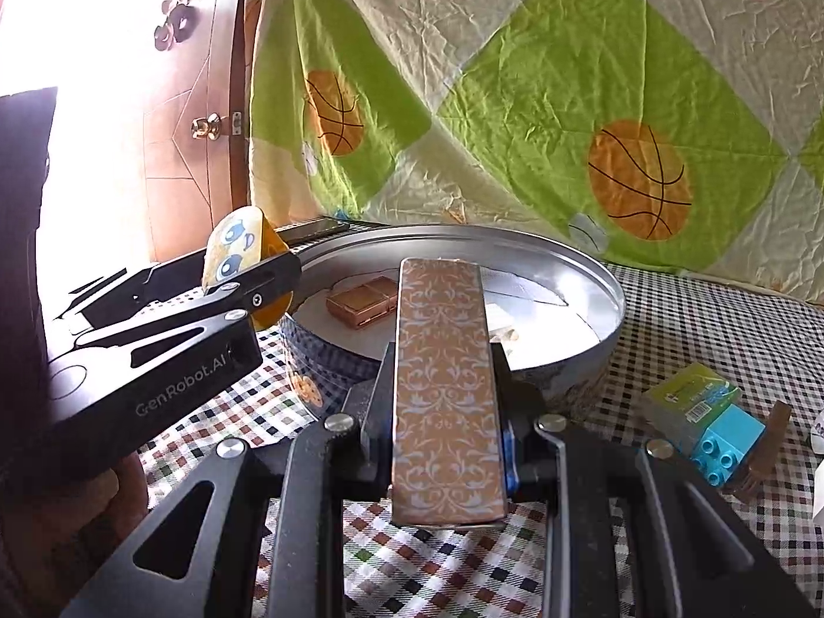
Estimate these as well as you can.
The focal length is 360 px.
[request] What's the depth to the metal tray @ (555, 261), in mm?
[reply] Roughly 348 mm from the viewpoint.
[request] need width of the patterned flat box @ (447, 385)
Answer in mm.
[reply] roughly 25 mm
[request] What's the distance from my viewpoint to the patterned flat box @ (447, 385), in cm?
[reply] 8.5 cm.
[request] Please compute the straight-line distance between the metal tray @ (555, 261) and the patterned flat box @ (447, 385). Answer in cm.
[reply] 28.8 cm
